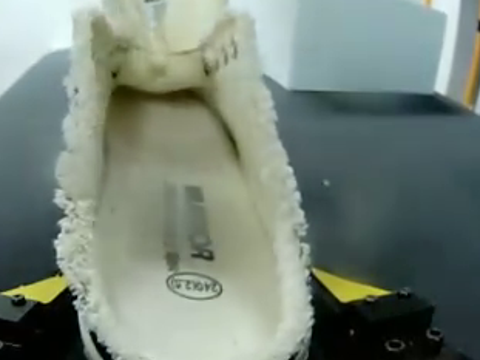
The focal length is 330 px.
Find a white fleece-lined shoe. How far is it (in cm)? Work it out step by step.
Pixel: (182, 251)
Endpoints: (58, 203), (296, 187)
Span in the image = √((296 - 58)² + (203 - 187)²) = 239 px
Actual span ≈ 7.3 cm
Depth = focal length × actual span / span in the image = 330 × 7.3 / 239 = 10.1 cm
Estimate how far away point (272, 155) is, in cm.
10.7
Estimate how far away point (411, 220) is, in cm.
16.8
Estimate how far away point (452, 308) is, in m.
0.108
